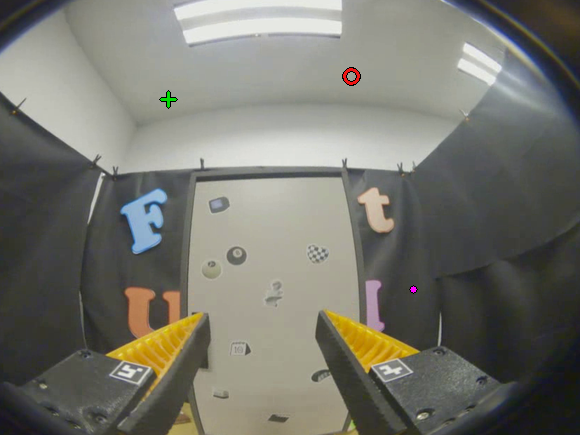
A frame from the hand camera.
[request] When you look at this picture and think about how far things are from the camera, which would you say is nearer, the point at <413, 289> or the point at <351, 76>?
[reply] The point at <413, 289>
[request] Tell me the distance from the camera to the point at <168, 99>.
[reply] 1.78 meters
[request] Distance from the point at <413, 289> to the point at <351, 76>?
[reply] 2.07 meters
